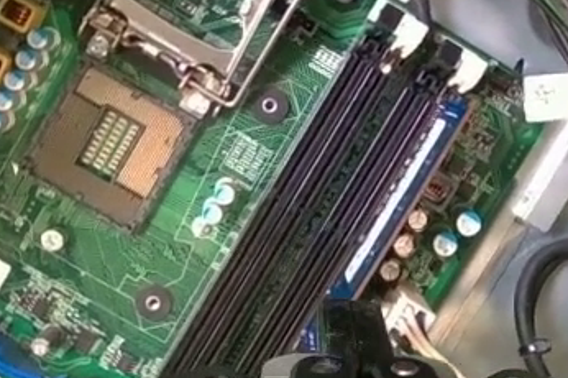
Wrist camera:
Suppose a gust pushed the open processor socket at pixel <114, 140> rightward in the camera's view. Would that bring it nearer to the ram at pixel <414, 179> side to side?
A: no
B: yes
B
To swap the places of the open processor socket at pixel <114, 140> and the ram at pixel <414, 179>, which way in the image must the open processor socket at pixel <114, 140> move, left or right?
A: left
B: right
B
